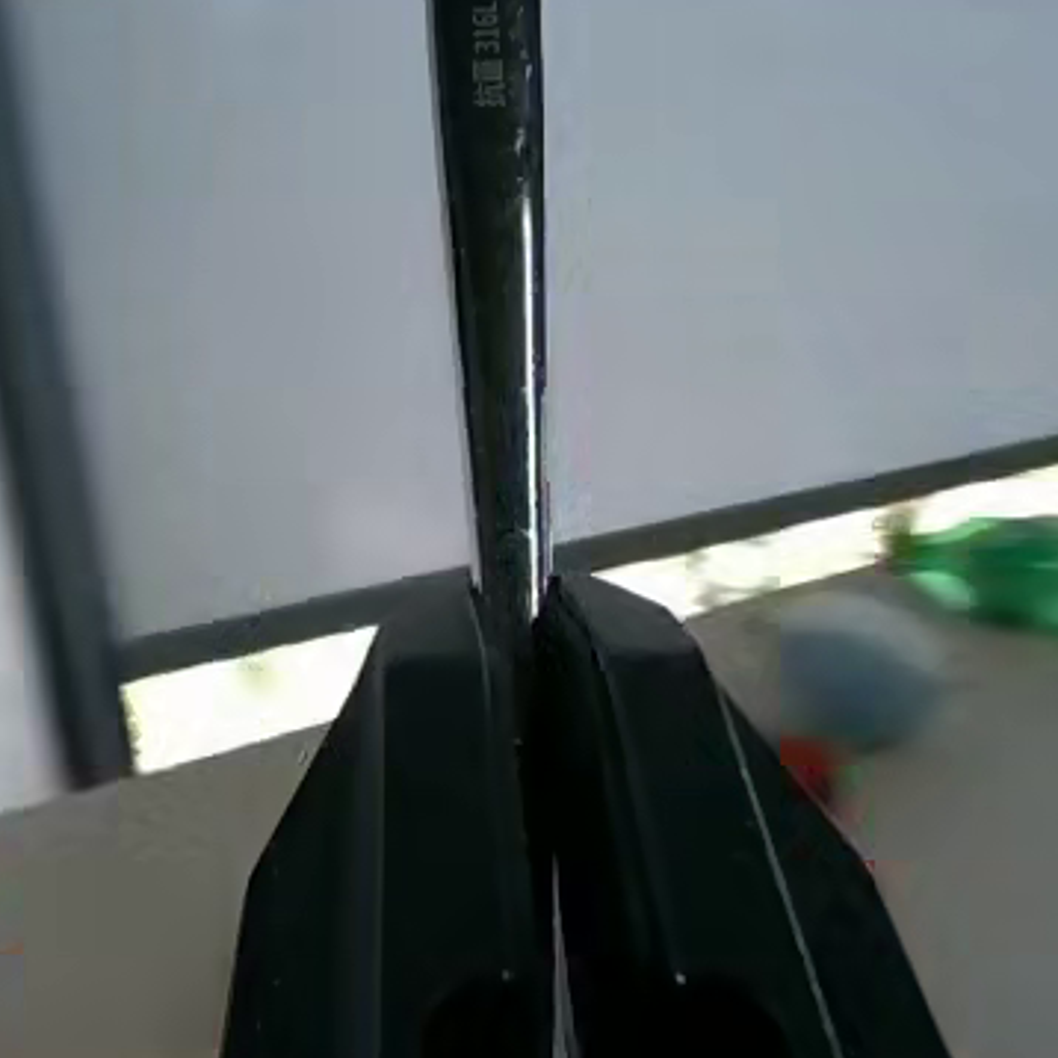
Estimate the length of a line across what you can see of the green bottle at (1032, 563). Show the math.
Actual span ~ 6.8 cm
Opposite edges: (1022, 625), (1040, 517)
Apparent span = sqrt((1040 - 1022)**2 + (625 - 517)**2) = 109 px
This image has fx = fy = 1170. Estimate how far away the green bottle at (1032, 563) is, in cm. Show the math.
Distance from the camera = focal length * actual span / apparent span = 1170 * 6.8 / 109 = 73.0 cm
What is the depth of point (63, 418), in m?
0.757
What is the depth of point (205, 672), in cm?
82.7
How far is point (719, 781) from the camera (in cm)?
6.8
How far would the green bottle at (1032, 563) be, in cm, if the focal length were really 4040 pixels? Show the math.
Distance from the camera = focal length * actual span / apparent span = 4040 * 6.8 / 109 = 252.0 cm
